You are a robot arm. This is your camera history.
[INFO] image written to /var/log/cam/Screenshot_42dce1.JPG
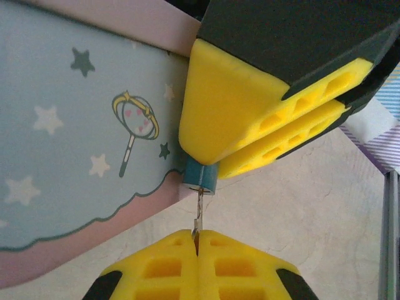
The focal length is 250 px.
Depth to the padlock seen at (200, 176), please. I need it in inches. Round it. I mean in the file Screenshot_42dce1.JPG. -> 4
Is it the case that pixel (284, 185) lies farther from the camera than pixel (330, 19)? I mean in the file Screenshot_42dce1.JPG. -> Yes
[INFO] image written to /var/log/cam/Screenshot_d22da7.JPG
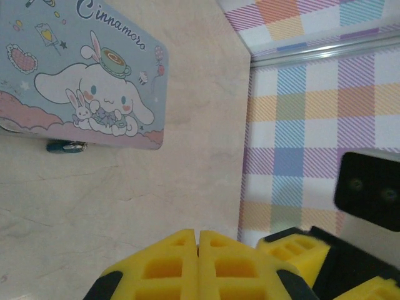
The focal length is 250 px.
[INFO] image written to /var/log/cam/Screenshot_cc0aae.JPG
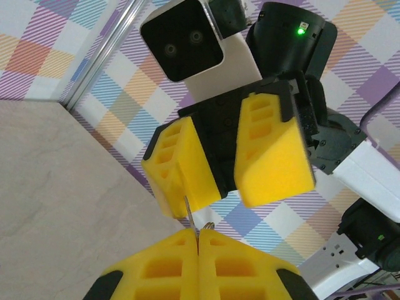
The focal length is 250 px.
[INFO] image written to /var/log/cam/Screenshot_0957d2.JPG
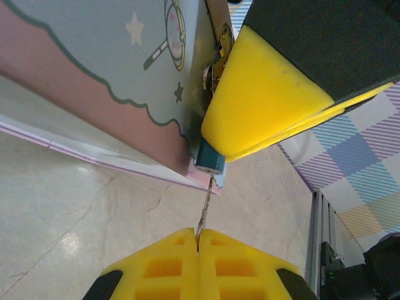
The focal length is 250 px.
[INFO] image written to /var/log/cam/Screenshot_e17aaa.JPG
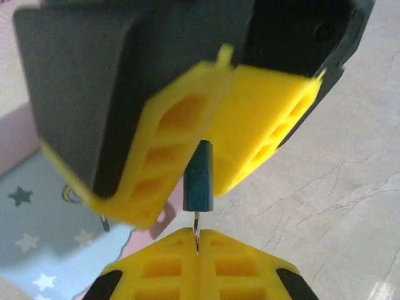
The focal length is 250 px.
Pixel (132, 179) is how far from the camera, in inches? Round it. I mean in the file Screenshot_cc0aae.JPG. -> 29
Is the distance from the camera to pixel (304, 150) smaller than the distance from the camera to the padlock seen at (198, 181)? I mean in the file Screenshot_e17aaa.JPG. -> No
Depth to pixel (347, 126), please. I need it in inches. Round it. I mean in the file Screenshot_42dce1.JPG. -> 24
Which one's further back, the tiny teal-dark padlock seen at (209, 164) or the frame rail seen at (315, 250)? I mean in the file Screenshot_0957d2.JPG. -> frame rail
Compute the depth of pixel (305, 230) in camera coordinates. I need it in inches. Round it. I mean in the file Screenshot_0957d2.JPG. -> 19
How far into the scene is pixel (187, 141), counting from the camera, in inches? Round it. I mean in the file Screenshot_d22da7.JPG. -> 19
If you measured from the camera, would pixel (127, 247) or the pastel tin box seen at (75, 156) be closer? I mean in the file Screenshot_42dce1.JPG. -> pastel tin box seen at (75, 156)
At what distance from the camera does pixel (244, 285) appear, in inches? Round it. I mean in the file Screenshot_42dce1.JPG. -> 2
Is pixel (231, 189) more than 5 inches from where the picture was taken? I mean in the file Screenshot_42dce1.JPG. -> Yes
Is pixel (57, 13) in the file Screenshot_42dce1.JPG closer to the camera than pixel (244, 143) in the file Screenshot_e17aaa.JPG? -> Yes
